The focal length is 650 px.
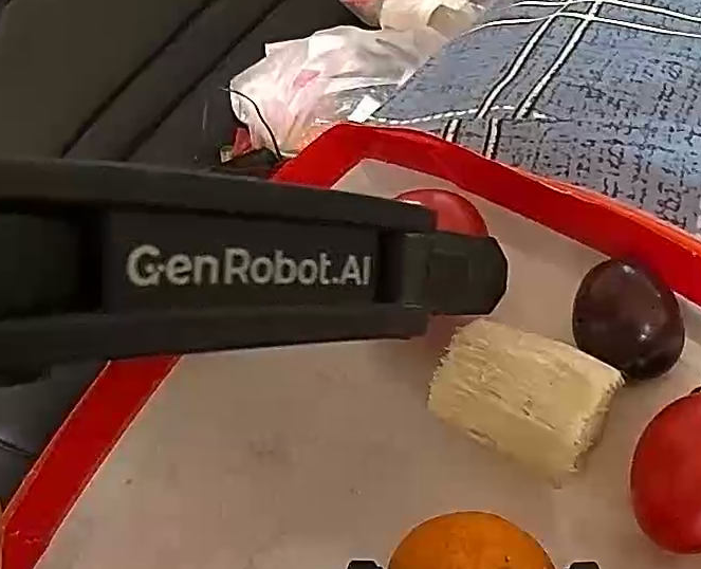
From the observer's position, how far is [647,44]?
225 mm

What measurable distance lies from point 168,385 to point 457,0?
70.6cm

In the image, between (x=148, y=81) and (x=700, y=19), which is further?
(x=148, y=81)

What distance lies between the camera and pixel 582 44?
0.237 m

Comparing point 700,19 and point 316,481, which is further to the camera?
point 700,19

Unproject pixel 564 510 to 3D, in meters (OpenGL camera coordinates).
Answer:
(0.046, -0.049, -0.131)

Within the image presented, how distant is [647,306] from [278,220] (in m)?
0.093

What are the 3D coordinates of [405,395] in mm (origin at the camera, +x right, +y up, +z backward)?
(14, -28, -164)

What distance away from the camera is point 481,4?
758mm

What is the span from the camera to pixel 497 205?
0.173 meters

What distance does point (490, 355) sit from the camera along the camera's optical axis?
5.34 inches

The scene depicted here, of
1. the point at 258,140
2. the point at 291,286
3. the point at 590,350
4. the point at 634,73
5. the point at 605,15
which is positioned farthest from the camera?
the point at 258,140

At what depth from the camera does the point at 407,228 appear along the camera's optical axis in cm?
8.4

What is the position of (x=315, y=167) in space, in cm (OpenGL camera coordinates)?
(-1.1, 3.6, -19.7)

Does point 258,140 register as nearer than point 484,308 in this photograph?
No

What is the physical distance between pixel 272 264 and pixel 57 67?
84.4 cm

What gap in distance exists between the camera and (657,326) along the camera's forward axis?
0.128 m

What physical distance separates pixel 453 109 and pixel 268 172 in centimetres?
48.8

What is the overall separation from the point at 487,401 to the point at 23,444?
739mm

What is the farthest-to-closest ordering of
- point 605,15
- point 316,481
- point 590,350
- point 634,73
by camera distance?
point 605,15
point 634,73
point 316,481
point 590,350

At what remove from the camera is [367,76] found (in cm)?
65.6

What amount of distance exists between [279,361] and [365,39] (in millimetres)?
575

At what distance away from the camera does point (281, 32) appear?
900mm
